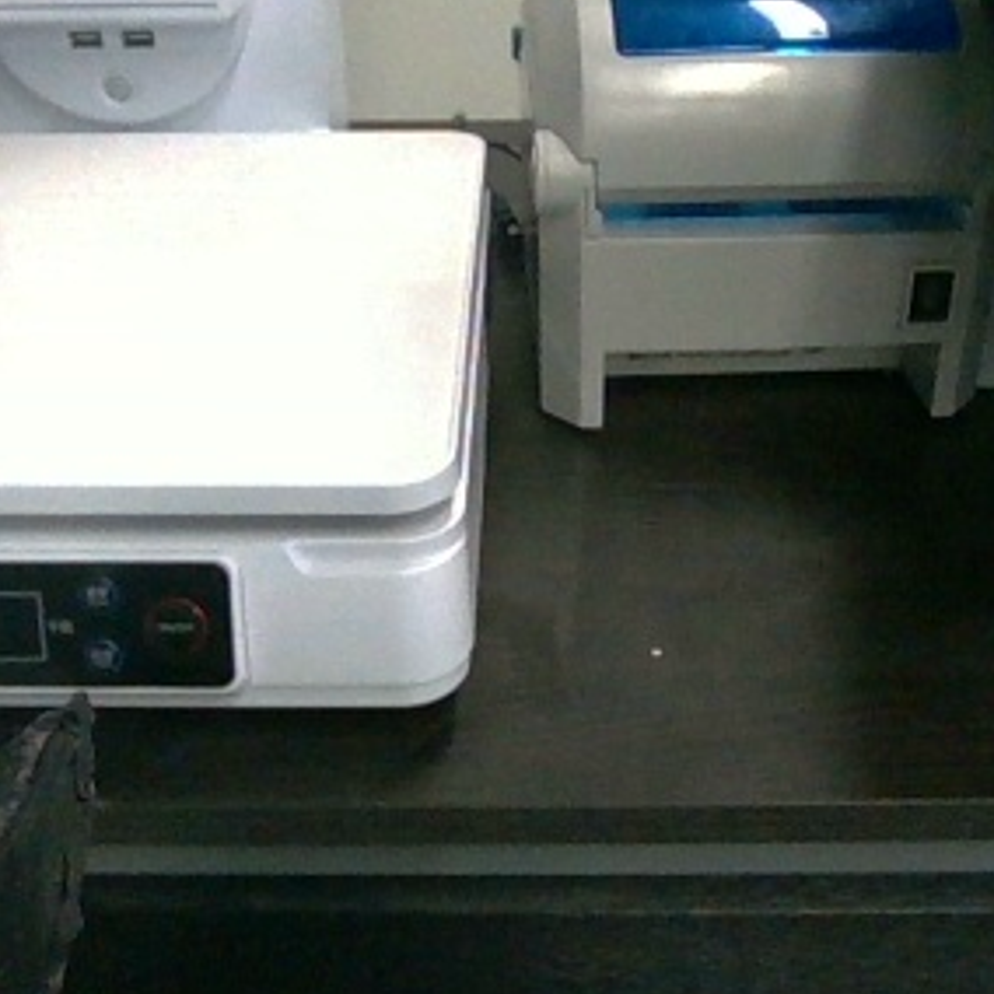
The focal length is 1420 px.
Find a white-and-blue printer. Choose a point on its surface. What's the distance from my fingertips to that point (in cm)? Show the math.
Where the fingertips would meet: pixel (646, 754), depth ≈ 10.1 cm
White-and-blue printer: pixel (764, 99), depth ≈ 49.6 cm
Forward = object depth - fingertip depth = 49.6 - 10.1 = 39.5 cm
Right of the fingertips ≈ 7.7 cm
Down from the fingertips ≈ -14.0 cm
Total distance = √(forward² + right² + down²) = √(39.5² + 7.7² + (-14.0)²) = 42.6 cm
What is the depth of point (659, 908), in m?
0.405
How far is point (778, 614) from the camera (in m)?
0.462
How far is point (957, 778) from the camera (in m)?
0.395
